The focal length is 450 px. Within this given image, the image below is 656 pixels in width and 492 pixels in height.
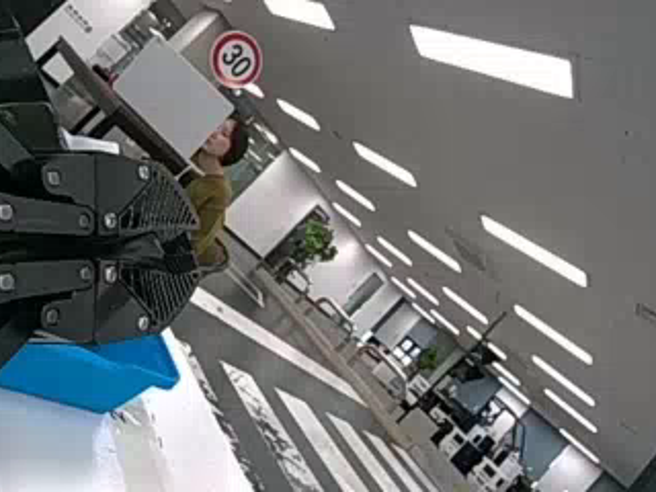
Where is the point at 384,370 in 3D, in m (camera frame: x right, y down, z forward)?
(0.972, 2.126, 7.618)

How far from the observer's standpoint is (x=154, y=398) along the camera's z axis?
0.562 metres

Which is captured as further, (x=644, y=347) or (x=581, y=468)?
(x=581, y=468)

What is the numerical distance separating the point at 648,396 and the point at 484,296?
2575 mm

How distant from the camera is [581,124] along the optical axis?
2607 millimetres

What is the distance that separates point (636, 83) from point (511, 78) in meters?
0.746

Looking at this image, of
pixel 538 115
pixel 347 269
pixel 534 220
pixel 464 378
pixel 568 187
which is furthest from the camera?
pixel 347 269

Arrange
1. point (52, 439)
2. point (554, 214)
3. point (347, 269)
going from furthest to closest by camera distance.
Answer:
point (347, 269), point (554, 214), point (52, 439)

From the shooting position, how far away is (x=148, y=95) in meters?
1.506

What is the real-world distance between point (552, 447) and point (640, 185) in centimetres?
773.4

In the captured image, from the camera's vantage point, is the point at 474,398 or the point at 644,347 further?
the point at 474,398

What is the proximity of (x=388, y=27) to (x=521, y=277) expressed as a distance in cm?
350.4

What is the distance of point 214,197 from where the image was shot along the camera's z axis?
1993mm

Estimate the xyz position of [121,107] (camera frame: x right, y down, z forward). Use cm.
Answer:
(-61.6, -41.5, 133.8)

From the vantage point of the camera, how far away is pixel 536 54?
7.870 feet

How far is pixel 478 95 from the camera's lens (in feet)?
10.505

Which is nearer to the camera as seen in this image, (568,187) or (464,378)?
(568,187)

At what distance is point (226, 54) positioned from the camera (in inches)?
143.38

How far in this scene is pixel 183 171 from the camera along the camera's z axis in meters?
1.532

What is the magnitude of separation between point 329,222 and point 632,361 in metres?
4.966

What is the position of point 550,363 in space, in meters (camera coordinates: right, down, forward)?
(3.850, 2.040, 7.589)

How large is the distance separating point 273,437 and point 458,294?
570.7cm

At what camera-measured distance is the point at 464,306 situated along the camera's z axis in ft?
26.433
